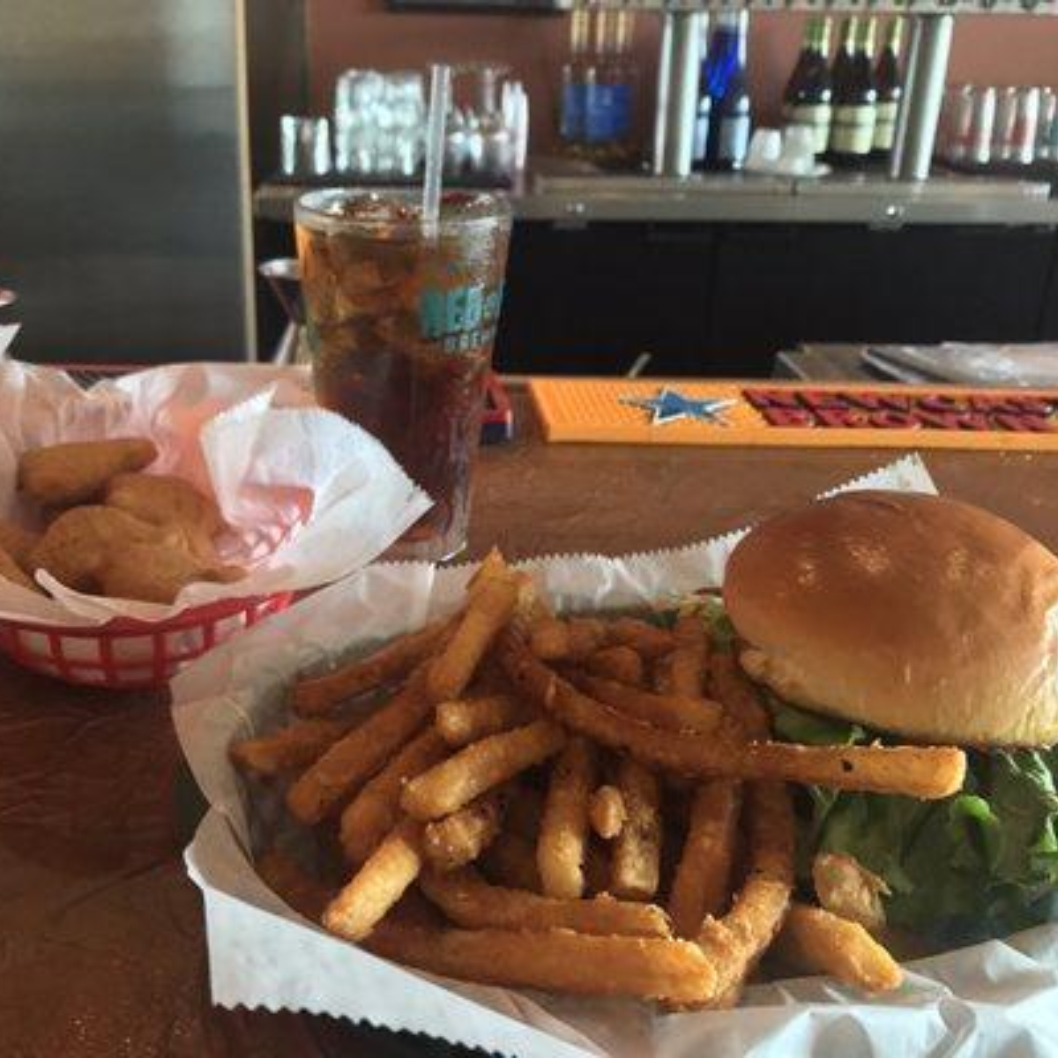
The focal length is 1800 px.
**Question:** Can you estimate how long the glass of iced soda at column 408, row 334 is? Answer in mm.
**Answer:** 151 mm.

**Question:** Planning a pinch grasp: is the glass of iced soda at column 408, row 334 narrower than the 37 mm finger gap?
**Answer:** No.

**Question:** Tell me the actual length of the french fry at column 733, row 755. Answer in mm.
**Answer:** 137 mm.

